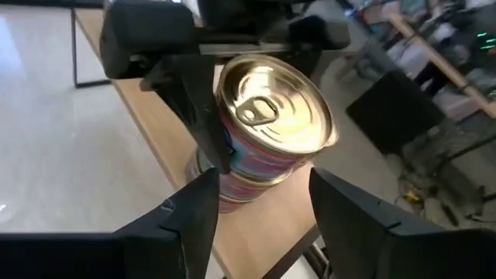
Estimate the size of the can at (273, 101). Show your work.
Real size ~ 8.4 cm
Endpoints: (264, 55), (288, 174)
Size in pixels = sqrt((288 - 264)**2 + (174 - 55)**2) = 121 px
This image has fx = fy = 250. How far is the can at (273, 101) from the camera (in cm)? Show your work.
Depth = focal length * real size / size in pixels = 250 * 8.4 / 121 = 17.4 cm
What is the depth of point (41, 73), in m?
0.422
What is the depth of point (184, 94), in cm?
15.8
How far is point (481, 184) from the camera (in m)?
2.728
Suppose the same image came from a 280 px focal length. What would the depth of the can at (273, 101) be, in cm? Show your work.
Depth = focal length * real size / size in pixels = 280 * 8.4 / 121 = 19.4 cm
